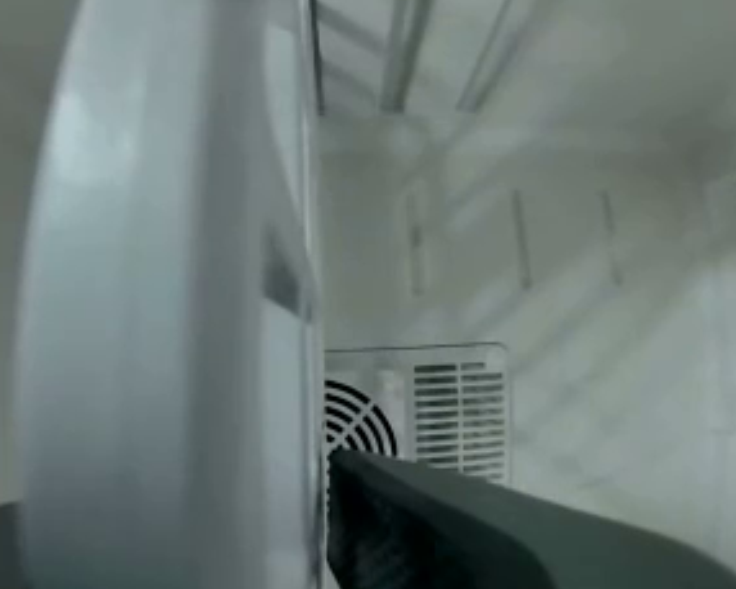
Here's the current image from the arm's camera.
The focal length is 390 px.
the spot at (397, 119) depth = 0.198 metres
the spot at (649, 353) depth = 0.209 metres
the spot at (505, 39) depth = 0.145 metres
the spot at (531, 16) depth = 0.132 metres
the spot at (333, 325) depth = 0.191 metres
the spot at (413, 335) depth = 0.196 metres
